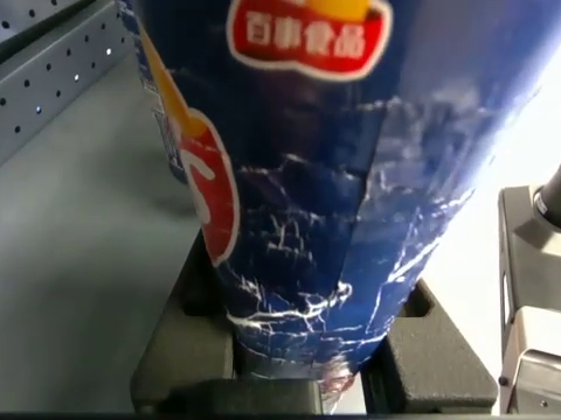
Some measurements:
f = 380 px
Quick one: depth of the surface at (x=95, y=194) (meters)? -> 0.269 m
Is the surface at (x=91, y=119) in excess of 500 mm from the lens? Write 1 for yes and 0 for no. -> 0
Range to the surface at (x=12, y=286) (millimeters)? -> 219 mm
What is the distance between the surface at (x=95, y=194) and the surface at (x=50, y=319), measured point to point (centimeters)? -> 9.5 cm
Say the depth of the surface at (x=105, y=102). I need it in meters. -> 0.334 m
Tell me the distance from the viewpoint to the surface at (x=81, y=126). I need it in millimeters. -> 312 mm
